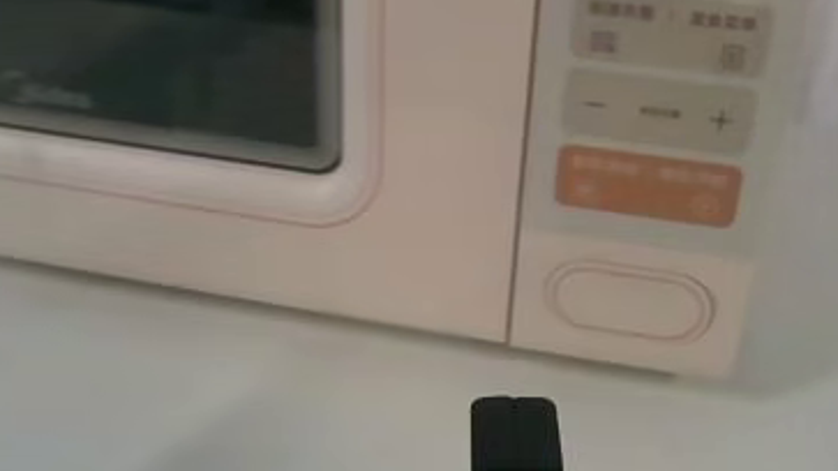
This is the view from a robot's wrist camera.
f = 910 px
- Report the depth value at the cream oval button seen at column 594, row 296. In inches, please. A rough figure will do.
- 12 in
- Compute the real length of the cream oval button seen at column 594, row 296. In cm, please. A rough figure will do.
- 6 cm
